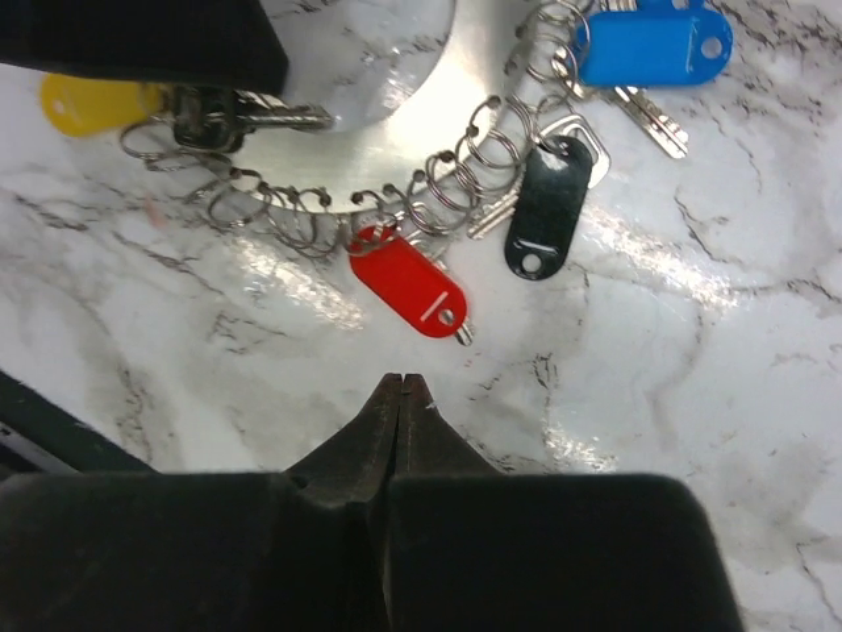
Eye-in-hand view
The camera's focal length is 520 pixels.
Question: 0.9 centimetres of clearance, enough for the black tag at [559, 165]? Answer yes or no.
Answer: No.

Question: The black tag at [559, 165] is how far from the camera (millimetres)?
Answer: Approximately 172 millimetres.

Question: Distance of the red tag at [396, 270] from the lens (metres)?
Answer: It's about 0.182 metres away.

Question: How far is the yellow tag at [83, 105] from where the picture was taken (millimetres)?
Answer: Roughly 184 millimetres from the viewpoint.

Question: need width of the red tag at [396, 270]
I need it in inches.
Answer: Best guess: 0.8 inches.

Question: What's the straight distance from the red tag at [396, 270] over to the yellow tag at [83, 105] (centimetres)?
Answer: Looks like 12.8 centimetres.

